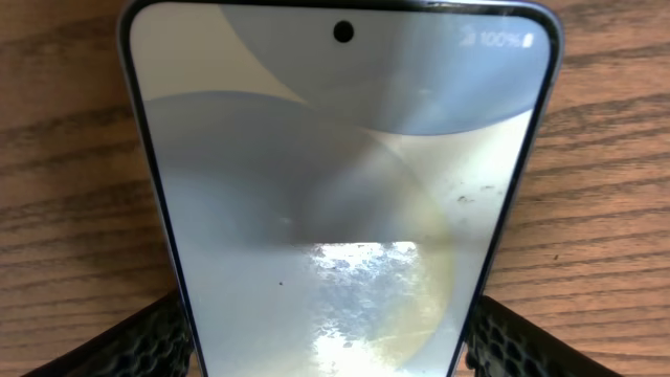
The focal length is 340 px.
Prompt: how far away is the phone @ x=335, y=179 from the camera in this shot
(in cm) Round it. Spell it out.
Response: Seven centimetres.

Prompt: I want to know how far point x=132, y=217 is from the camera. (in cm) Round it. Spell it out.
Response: Eight centimetres.

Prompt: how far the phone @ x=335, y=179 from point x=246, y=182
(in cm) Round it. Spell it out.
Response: Two centimetres.

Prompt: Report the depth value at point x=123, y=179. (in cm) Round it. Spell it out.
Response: Eight centimetres.

